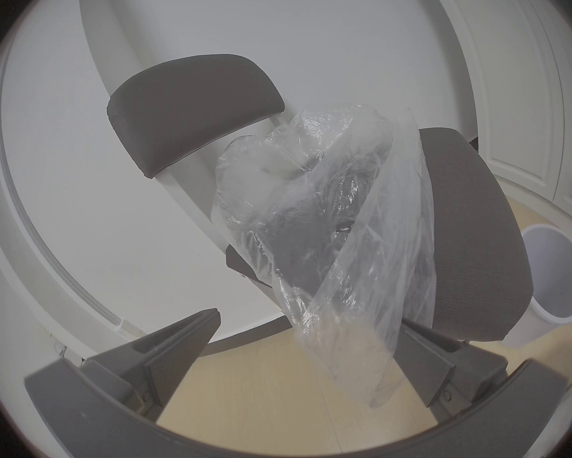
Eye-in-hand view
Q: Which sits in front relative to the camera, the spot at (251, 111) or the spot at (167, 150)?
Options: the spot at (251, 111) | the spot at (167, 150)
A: the spot at (167, 150)
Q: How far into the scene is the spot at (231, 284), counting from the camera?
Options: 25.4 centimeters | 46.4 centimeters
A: 46.4 centimeters
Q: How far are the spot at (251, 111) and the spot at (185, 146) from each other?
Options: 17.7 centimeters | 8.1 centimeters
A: 17.7 centimeters
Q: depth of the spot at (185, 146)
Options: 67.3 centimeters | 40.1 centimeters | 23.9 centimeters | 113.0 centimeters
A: 23.9 centimeters
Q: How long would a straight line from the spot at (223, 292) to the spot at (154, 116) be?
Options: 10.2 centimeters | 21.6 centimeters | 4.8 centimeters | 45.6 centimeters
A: 45.6 centimeters
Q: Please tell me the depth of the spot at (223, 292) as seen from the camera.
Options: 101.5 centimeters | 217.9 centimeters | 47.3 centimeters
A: 47.3 centimeters
